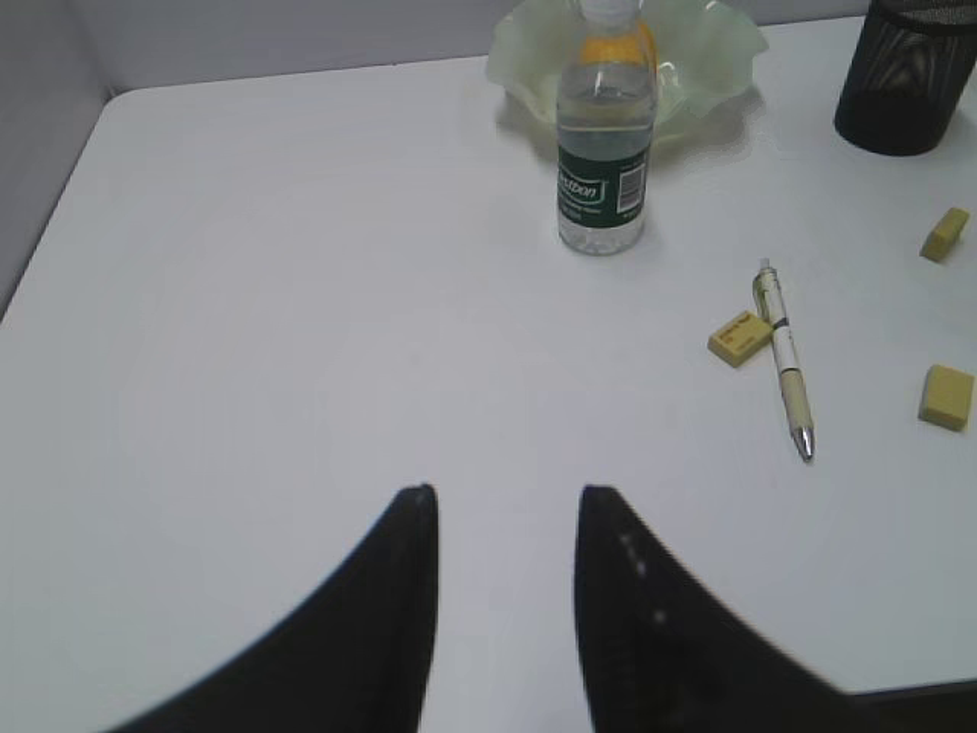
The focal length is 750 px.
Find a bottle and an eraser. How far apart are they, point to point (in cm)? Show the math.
Bottle: at (608, 92), depth ≈ 42.7 cm
Eraser: at (748, 332), depth ≈ 43.8 cm
Difference across the image ≈ 15.9 cm
Depth difference = 43.8 − 42.7 = 1.1 cm
Distance = √(difference across the image² + depth difference²) = √(15.9² + 1.1²) = 15.9 cm
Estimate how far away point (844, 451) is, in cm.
39.4
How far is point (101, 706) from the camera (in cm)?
33.2
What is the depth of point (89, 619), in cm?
35.9
